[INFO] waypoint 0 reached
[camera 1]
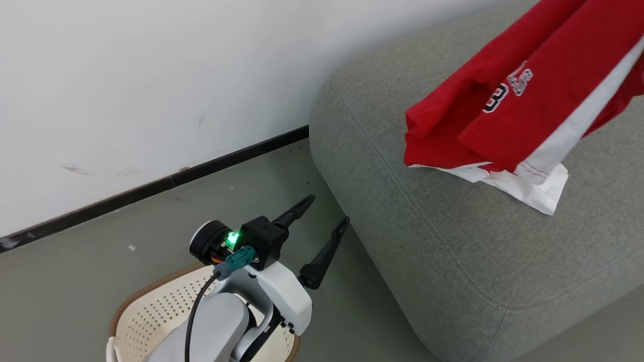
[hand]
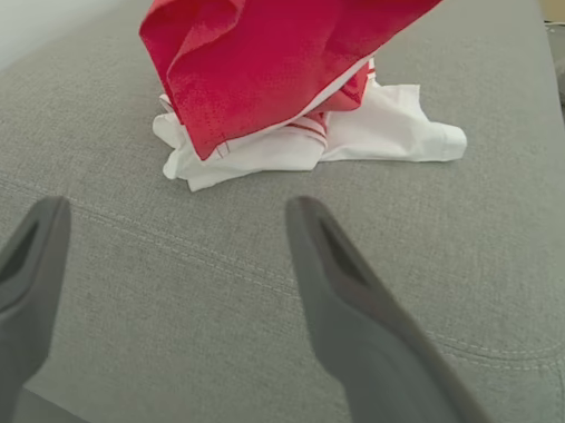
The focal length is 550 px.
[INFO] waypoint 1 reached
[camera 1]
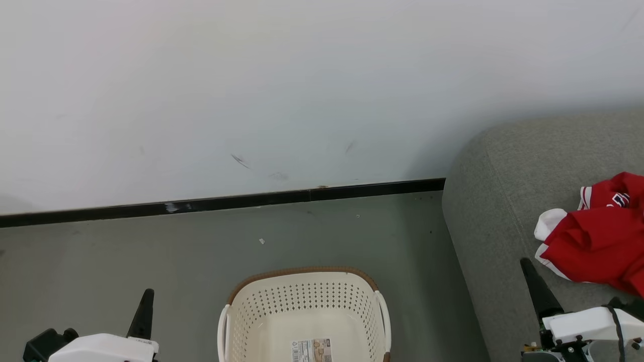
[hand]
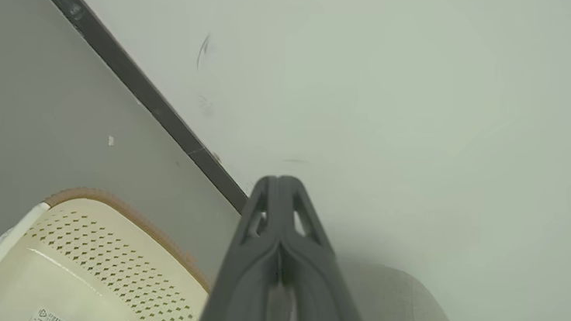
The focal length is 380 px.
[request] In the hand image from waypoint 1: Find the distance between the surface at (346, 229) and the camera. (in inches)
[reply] About 31.4 inches from the camera.
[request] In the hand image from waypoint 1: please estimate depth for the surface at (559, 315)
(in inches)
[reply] Maybe 32.2 inches.
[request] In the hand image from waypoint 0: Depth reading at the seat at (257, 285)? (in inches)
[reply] It's about 13.7 inches away.
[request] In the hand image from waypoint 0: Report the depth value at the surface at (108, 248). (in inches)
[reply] It's roughly 14.4 inches from the lens.
